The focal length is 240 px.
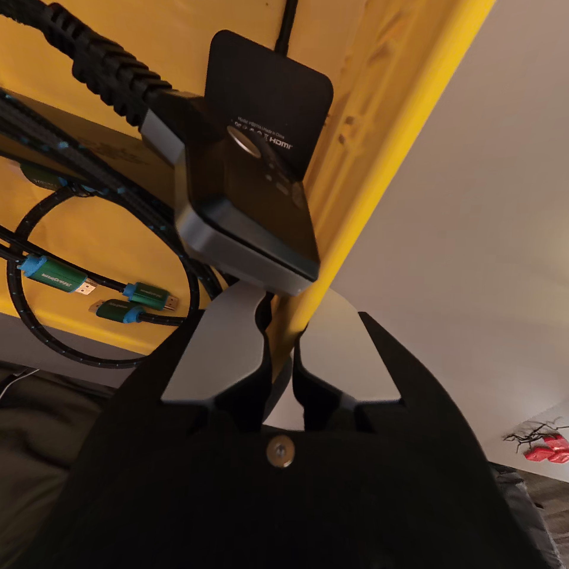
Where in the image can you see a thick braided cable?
(108, 68)

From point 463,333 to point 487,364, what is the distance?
0.05 metres

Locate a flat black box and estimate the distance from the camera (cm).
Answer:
(271, 86), 11.4 cm

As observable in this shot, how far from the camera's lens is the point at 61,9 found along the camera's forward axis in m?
0.07

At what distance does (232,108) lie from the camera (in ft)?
0.39

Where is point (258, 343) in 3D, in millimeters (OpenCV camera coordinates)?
(-9, 20, 81)

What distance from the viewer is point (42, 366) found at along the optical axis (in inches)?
12.83

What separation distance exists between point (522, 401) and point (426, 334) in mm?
153

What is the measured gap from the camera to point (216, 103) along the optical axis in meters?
0.12

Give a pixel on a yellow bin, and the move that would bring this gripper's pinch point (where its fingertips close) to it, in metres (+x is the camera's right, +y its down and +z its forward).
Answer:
(385, 123), offset (0.026, -0.033, -0.087)

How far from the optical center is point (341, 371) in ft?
0.23

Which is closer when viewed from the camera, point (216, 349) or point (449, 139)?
point (216, 349)

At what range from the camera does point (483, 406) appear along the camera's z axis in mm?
268

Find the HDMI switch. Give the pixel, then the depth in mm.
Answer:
[255, 221], 60 mm

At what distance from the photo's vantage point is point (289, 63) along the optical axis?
0.11 metres

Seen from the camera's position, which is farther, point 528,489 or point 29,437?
point 528,489

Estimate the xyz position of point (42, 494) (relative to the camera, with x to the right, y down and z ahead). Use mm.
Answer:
(-302, 262, 298)

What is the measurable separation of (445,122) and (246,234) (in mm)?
139

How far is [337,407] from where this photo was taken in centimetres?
6.5

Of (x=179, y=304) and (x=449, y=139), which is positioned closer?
(x=449, y=139)

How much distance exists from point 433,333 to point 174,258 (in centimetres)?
23.2
